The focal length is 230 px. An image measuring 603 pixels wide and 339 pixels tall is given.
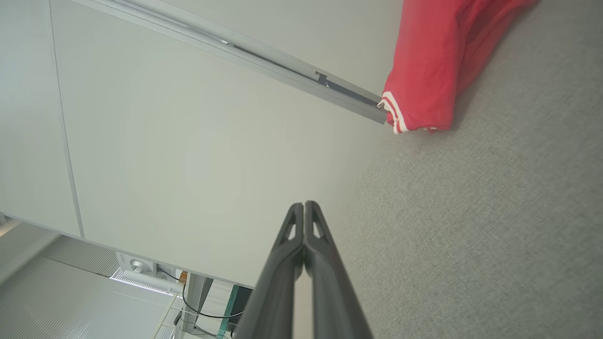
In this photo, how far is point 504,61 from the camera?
0.592ft

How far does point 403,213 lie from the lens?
252mm

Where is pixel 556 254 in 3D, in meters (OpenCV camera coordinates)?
(0.135, 0.046, 0.115)

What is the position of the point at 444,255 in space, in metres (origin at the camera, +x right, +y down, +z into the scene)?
(0.114, 0.069, 0.181)

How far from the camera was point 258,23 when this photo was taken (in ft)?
1.937

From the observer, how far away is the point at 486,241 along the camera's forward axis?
153 mm

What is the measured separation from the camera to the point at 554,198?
0.122 m

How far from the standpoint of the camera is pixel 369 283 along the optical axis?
10.88 inches

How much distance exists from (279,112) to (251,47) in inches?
7.45

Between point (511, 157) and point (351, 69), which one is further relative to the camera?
point (351, 69)

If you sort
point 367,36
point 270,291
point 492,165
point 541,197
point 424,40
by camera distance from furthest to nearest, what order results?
point 367,36, point 424,40, point 492,165, point 541,197, point 270,291

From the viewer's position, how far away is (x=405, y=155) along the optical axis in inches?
11.54

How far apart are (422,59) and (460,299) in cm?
20.2

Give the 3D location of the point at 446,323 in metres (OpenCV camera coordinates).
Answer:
(0.106, 0.112, 0.163)

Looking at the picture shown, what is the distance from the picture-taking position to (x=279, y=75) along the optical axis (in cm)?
64.9

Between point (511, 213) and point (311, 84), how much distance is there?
1.923 ft

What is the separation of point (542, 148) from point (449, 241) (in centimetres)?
9.0

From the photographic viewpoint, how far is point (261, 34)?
0.603m

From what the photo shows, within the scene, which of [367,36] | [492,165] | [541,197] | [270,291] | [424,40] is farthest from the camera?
[367,36]

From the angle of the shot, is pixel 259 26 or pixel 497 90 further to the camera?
pixel 259 26

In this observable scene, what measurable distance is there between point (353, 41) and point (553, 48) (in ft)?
1.703

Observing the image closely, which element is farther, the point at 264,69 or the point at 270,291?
the point at 264,69

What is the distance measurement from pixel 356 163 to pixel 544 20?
2.049ft
